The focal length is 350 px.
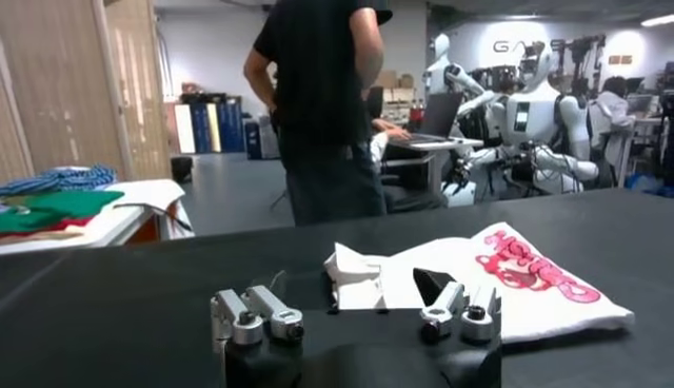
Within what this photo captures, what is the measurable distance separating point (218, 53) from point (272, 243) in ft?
20.529

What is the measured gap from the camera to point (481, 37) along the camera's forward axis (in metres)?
5.112

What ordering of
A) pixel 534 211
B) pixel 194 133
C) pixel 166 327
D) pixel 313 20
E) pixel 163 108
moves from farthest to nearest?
1. pixel 194 133
2. pixel 163 108
3. pixel 313 20
4. pixel 534 211
5. pixel 166 327

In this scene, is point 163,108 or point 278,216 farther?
point 278,216

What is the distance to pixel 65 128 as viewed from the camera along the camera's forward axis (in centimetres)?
186.0

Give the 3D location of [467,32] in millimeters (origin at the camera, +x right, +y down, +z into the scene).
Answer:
(1937, -2423, 5130)

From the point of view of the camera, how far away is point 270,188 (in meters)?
4.230

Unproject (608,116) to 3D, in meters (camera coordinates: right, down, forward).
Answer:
(2.517, -0.727, 3.181)

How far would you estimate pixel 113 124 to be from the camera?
1887mm

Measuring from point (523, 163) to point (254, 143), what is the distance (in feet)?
17.836

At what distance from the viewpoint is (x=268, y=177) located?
4791mm

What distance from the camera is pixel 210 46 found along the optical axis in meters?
5.937

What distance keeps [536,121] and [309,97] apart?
54.71 inches

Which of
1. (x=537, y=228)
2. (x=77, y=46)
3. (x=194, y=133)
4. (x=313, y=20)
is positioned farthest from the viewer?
(x=194, y=133)

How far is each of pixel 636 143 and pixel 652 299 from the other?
3.750 meters

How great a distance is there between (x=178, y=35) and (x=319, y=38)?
595.0 centimetres

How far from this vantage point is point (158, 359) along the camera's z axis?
34.4 centimetres

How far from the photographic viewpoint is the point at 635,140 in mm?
3203

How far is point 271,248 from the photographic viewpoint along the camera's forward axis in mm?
583

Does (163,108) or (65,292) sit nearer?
(65,292)

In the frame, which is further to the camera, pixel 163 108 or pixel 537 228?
pixel 163 108

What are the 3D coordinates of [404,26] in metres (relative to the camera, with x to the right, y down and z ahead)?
(1.049, -2.601, 5.344)

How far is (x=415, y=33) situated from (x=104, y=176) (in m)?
5.296
